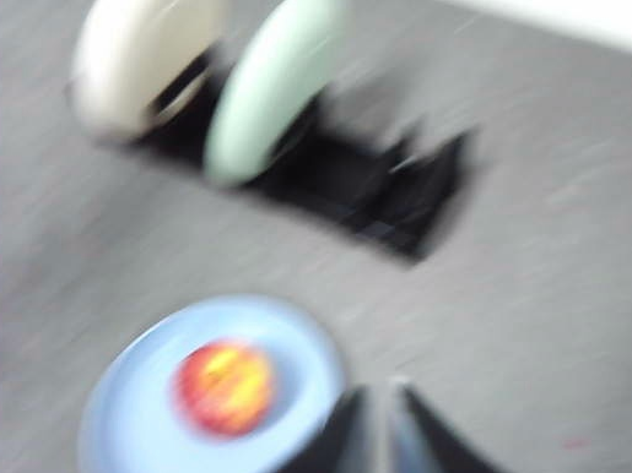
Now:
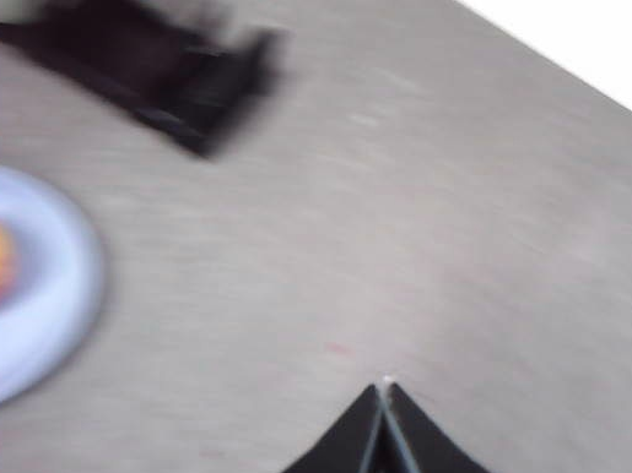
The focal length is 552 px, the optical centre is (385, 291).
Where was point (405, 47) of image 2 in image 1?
[596, 110]
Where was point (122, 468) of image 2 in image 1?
out of view
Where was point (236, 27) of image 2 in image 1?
[430, 135]
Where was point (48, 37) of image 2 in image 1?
[282, 183]
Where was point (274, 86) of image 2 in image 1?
[471, 181]
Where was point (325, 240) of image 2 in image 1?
[543, 325]
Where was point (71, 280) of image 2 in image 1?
[321, 391]
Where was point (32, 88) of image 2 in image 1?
[274, 228]
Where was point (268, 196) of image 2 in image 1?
[480, 288]
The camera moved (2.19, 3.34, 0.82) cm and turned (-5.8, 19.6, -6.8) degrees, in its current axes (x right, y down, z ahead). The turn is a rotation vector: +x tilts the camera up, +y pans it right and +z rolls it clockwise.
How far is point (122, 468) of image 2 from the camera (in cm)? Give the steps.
In image 1: out of view, so can't triangulate
Depth ~ 39.6 cm
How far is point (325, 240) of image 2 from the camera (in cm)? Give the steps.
In image 1: (543, 325)
Lens distortion: small
With the camera's turn undone = (543, 325) rotated by (5.8, -19.6, 6.8) degrees = (349, 275)
Parallax in y = 275 - 240 = 35 px
Pixels from centre = 275 - 291 = -16 px
Depth = (focal length * move down - pixels from centre * move ahead) / parallax = (552 * 3.34 - (-16) * 0.82) / 35 = (1843.68 - (-13.12)) / 35 = 1856.8 / 35 = 53.1 cm
